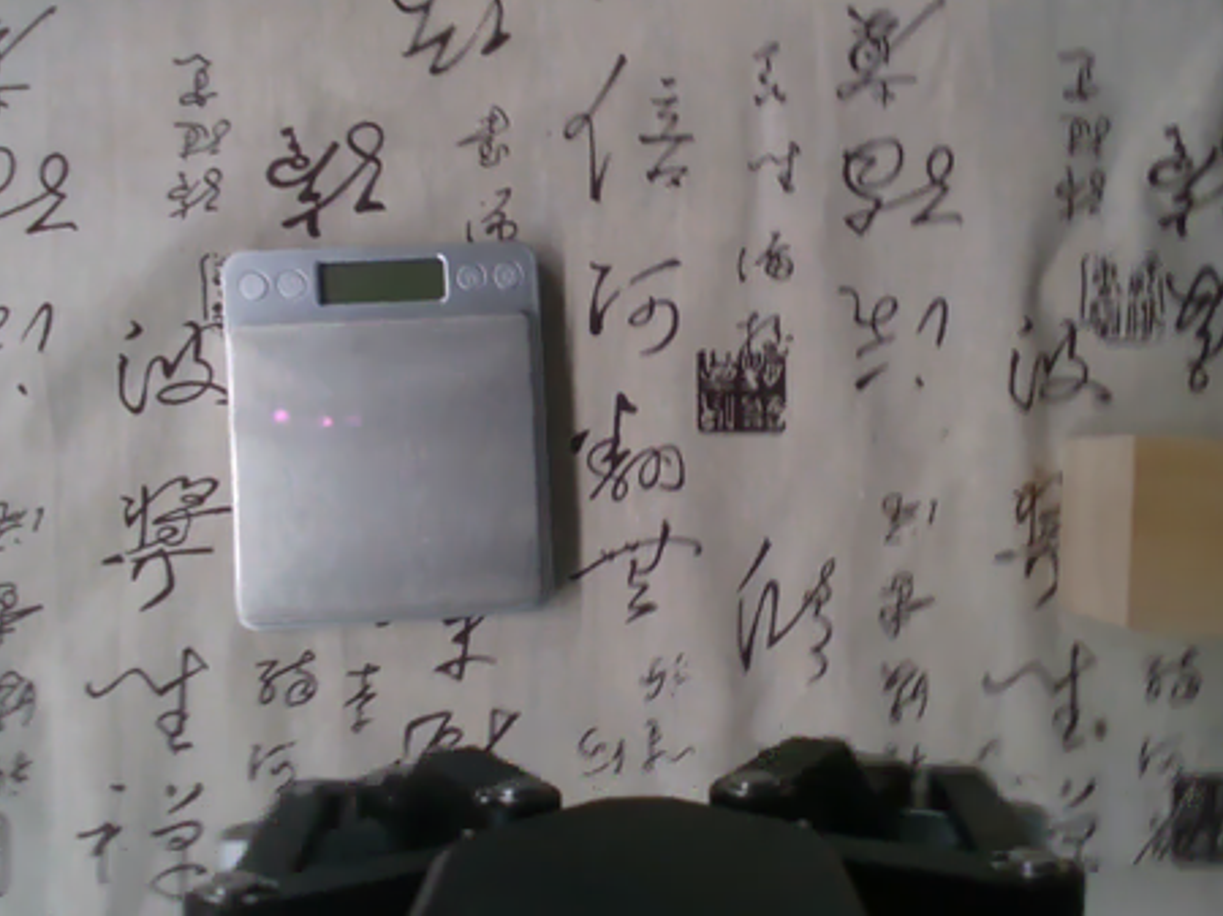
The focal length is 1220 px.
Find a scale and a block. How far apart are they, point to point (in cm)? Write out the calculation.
Scale: pixel (384, 441), depth ≈ 40.4 cm
Block: pixel (1194, 536), depth ≈ 36.9 cm
Gap in the image plane ≈ 25.2 cm
Depth gap = 40.4 - 36.9 = 3.5 cm
Distance = √(gap in the image plane² + depth gap²) = √(25.2² + 3.5²) = 25.4 cm
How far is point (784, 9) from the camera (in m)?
0.424
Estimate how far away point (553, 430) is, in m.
0.420
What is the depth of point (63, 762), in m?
0.410
